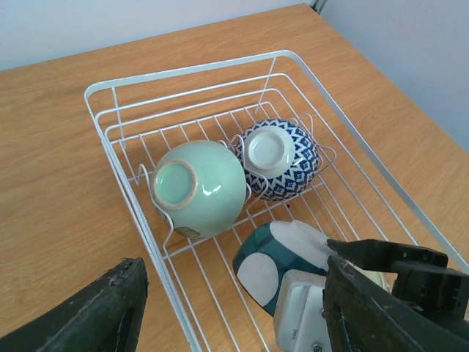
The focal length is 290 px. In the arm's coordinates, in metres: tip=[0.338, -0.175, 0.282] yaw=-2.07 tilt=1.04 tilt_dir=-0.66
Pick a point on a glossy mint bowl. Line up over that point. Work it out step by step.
Glossy mint bowl: at (209, 193)
Where the gripper would land: (172, 329)
Offset right in the image ≈ 0.016 m
Offset up in the image ≈ 0.118 m
Image right, in the arm's axes = (cos(yaw), sin(yaw)) = (cos(-2.07), sin(-2.07)) = (-0.479, -0.878)
Image up, in the arm's axes = (-sin(yaw), cos(yaw)) = (0.878, -0.479)
Move = offset right × image right + offset up × image up = 0.016 × (-0.479, -0.878) + 0.118 × (0.878, -0.479) = (0.096, -0.071) m
Target = tip + move = (0.338, -0.175) + (0.096, -0.071) = (0.434, -0.246) m
Distance to move = √(0.096² + (-0.071)²) = 0.119 m
Lined up before moving (within 0.02 m)? 0.119 ≥ 0.02, so no
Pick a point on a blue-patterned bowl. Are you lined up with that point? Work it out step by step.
Blue-patterned bowl: at (289, 165)
Where the gripper would land: (172, 329)
Offset right in the image ≈ 0.115 m
Offset up in the image ≈ 0.175 m
Image right, in the arm's axes = (cos(yaw), sin(yaw)) = (cos(-2.07), sin(-2.07)) = (-0.479, -0.878)
Image up, in the arm's axes = (-sin(yaw), cos(yaw)) = (0.878, -0.479)
Move = offset right × image right + offset up × image up = 0.115 × (-0.479, -0.878) + 0.175 × (0.878, -0.479) = (0.099, -0.185) m
Target = tip + move = (0.338, -0.175) + (0.099, -0.185) = (0.437, -0.360) m
Distance to move = √(0.099² + (-0.185)²) = 0.210 m
Lined up (within 0.02 m)? 0.210 ≥ 0.02, so no
